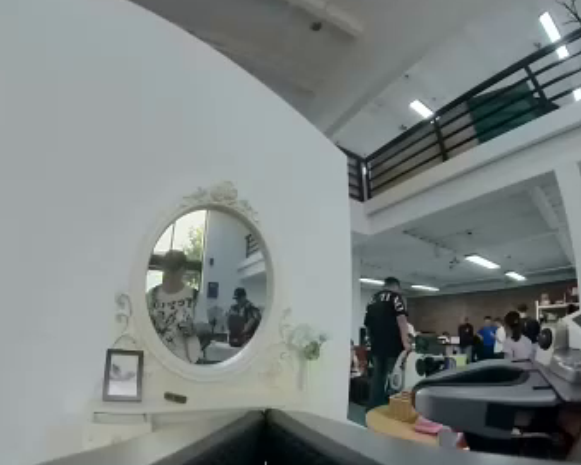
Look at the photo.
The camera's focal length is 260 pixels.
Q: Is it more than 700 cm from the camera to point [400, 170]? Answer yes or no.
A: No
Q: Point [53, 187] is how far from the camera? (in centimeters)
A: 71
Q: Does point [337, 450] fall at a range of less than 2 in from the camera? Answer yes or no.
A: No
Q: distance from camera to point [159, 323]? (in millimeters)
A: 763
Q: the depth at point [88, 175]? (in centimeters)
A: 78
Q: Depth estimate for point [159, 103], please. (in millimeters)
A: 1020
